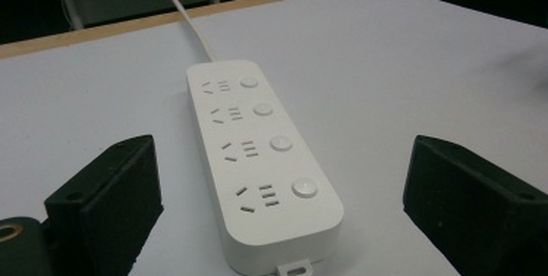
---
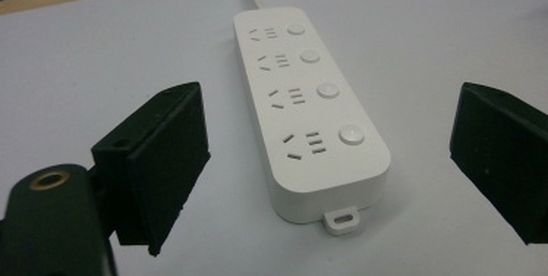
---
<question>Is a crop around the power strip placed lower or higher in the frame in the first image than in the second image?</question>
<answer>Lower</answer>
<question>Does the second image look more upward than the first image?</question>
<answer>No</answer>
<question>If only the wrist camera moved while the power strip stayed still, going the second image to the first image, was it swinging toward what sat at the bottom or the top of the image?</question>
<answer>The top</answer>
